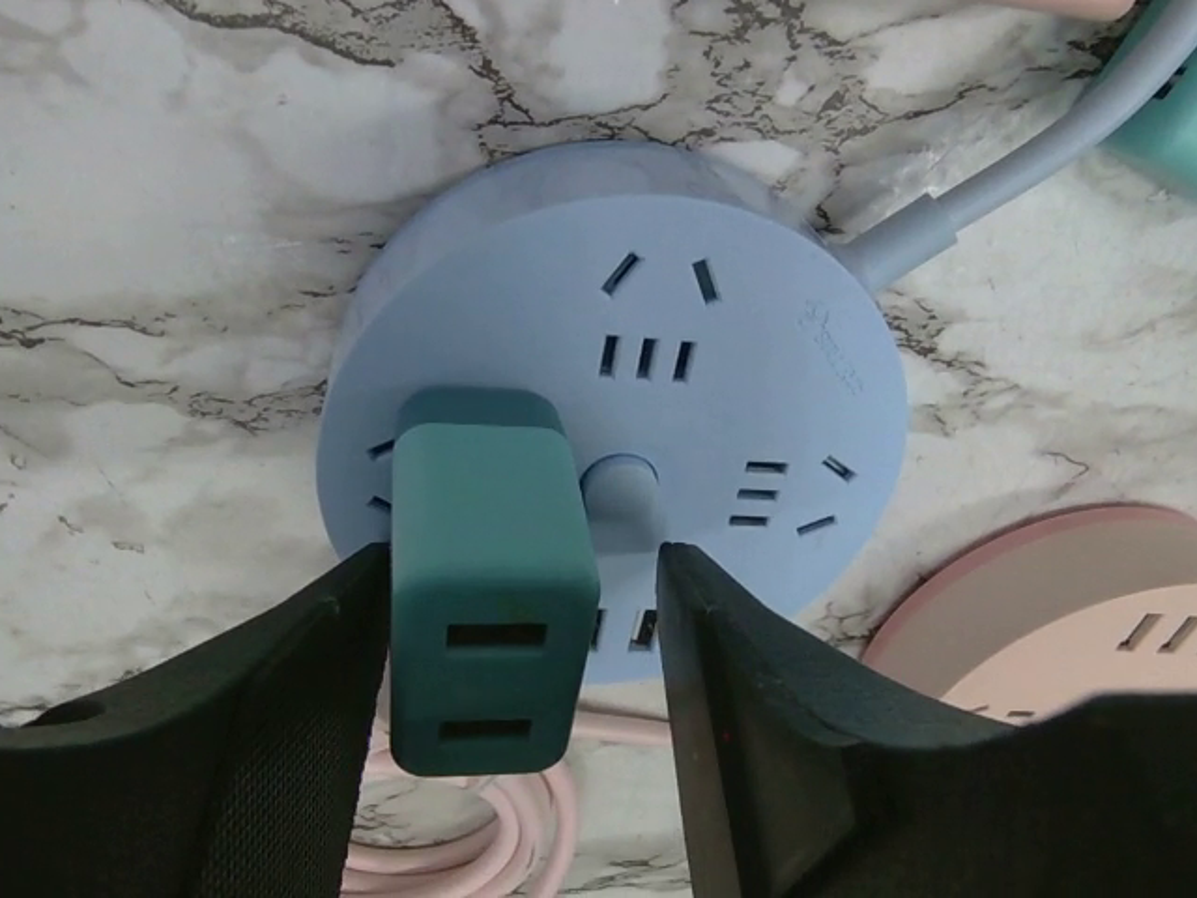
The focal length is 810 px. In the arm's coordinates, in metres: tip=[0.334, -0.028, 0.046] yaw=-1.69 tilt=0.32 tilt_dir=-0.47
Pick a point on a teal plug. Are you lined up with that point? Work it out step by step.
Teal plug: at (494, 560)
Going straight down, the gripper lands at: (525, 559)
Offset right in the image ≈ -0.007 m
Offset up in the image ≈ 0.031 m
Image right, in the arm's axes = (cos(yaw), sin(yaw)) = (cos(-1.69), sin(-1.69)) = (-0.119, -0.993)
Image up, in the arm's axes = (-sin(yaw), cos(yaw)) = (0.993, -0.119)
Move = offset right · image right + offset up · image up = -0.007 · (-0.119, -0.993) + 0.031 · (0.993, -0.119) = (0.032, 0.003) m
Target = tip + move = (0.334, -0.028) + (0.032, 0.003) = (0.366, -0.025) m
Length of the move = √(0.032² + 0.003²) = 0.032 m
Lined up (within 0.02 m)? 0.032 ≥ 0.02, so no
